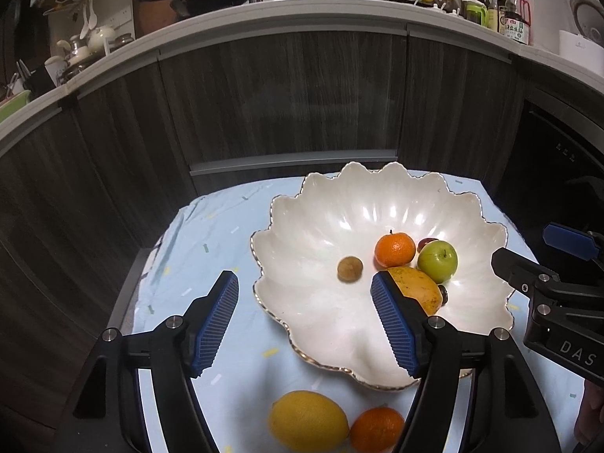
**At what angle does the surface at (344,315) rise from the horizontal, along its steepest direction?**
about 4°

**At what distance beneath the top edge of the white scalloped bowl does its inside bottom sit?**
about 62 mm

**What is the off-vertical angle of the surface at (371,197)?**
about 41°

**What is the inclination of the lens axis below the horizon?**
about 44°

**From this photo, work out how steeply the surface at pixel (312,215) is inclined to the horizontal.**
about 49°

